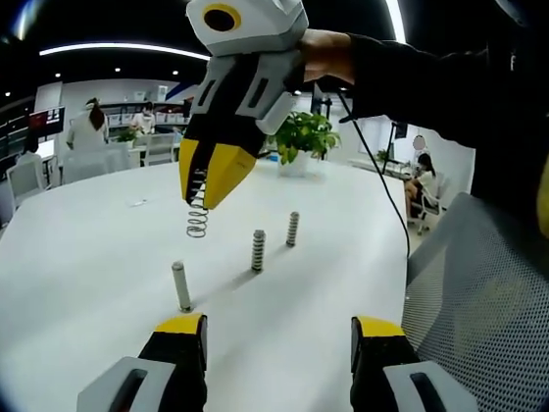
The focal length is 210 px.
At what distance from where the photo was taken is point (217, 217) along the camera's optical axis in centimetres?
42.5

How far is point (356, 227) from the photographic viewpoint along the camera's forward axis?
45.2 cm

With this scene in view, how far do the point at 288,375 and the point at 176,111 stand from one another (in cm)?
588.3

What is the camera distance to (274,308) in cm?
20.6

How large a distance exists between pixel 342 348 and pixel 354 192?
2.388ft

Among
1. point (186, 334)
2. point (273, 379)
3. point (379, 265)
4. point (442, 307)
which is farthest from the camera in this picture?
point (379, 265)

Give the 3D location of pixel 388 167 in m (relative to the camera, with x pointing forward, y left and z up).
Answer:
(2.873, -1.782, 0.640)

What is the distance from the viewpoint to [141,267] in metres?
0.24

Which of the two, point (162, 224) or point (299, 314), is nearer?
point (299, 314)

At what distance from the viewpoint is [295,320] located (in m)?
0.19

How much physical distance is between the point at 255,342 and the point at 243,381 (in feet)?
0.14

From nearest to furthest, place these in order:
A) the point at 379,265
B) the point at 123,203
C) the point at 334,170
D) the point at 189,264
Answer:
1. the point at 189,264
2. the point at 379,265
3. the point at 123,203
4. the point at 334,170

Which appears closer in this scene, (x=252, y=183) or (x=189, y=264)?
(x=189, y=264)

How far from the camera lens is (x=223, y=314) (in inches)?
7.44

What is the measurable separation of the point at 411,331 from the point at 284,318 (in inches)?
6.50

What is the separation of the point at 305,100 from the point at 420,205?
4.59 m

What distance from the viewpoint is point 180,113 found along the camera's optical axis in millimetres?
4772

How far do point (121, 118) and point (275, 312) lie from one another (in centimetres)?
565.6

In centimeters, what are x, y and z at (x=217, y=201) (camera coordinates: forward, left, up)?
(14.2, 4.0, 0.3)

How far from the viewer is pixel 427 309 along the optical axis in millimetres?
188

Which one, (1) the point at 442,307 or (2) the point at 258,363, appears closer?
(2) the point at 258,363

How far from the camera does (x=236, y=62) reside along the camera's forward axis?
0.455 ft

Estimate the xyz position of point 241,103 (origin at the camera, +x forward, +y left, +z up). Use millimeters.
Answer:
(132, 24, 72)
